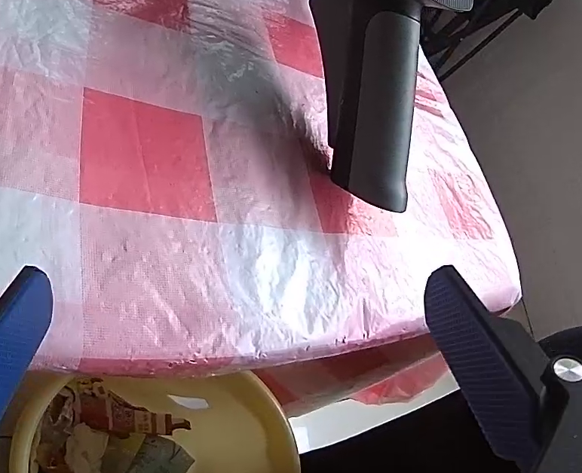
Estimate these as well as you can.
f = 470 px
Of the yellow basin at (x=277, y=435) and pixel (x=17, y=254), the more remote from the camera is the yellow basin at (x=277, y=435).
Of pixel (x=454, y=229) and pixel (x=296, y=135), the more remote from the camera is pixel (x=454, y=229).
Of pixel (x=497, y=154) and pixel (x=483, y=19), the more remote from the camera is pixel (x=497, y=154).
Of pixel (x=472, y=126) and pixel (x=139, y=240), the more remote from the camera is pixel (x=472, y=126).
The distance from pixel (x=497, y=154) to the yellow basin at (x=277, y=435) is 129 centimeters.
Going straight from pixel (x=139, y=240) to pixel (x=454, y=229) covers 21 centimeters.
